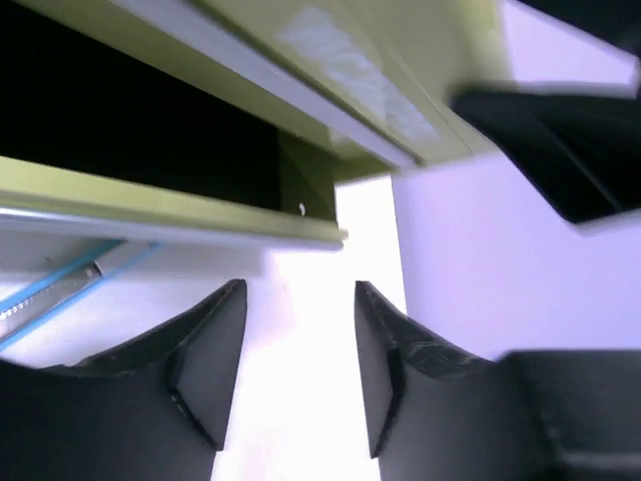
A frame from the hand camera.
[INFO] the pale blue pen at pixel <70, 284> camera range: 8.0 inches
[INFO] 3D distance between the pale blue pen at pixel <70, 284> and the surface at <477, 22>: 8.5 inches
[INFO] depth reading for the surface at <129, 372>: 2.4 inches
